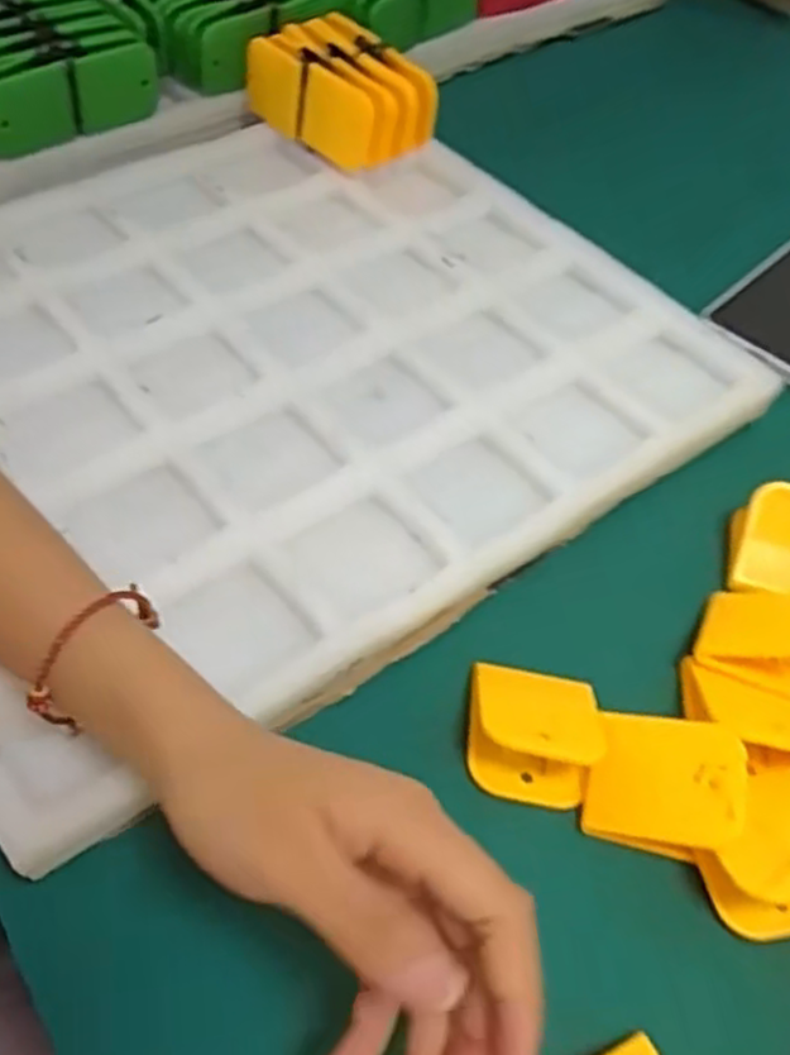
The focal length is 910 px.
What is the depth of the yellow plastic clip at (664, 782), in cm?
34.6
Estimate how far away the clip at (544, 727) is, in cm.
36.1
